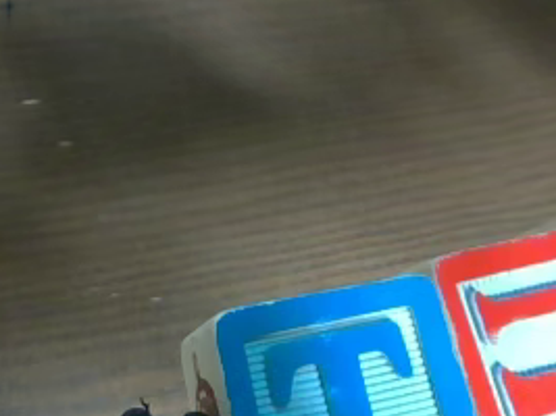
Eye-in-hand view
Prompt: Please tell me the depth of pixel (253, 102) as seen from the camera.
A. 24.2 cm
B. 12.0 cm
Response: A. 24.2 cm

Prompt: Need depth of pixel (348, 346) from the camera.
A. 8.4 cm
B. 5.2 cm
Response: A. 8.4 cm

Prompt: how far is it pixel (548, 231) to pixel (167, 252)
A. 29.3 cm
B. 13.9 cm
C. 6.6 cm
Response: B. 13.9 cm

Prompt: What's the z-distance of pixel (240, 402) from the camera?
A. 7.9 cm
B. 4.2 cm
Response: A. 7.9 cm

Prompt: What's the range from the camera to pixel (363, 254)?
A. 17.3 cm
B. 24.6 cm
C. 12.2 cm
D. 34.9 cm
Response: B. 24.6 cm

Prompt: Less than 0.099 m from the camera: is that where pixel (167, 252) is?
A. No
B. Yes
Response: A. No

